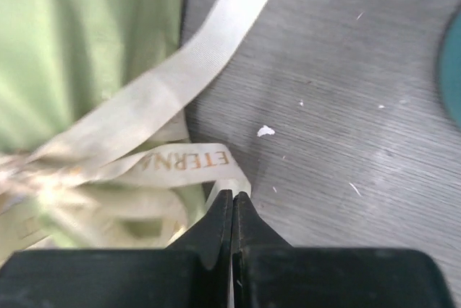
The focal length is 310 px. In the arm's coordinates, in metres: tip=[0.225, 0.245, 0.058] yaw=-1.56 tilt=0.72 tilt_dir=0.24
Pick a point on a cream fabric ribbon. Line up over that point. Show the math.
Cream fabric ribbon: at (57, 176)
Where the gripper would land: (249, 174)
Offset right in the image ~ -0.066 m
Offset up in the image ~ 0.016 m
Image right, in the arm's axes = (cos(yaw), sin(yaw)) = (cos(-1.56), sin(-1.56)) = (0.011, -1.000)
Image up, in the arm's axes = (-sin(yaw), cos(yaw)) = (1.000, 0.011)
Move = offset right * image right + offset up * image up = -0.066 * (0.011, -1.000) + 0.016 * (1.000, 0.011) = (0.015, 0.066) m
New position = tip + move = (0.225, 0.245) + (0.015, 0.066) = (0.240, 0.311) m
Distance to move = sqrt(0.015**2 + 0.066**2) = 0.068 m
Lined up to begin with (within 0.02 m)? 0.068 >= 0.02, so no
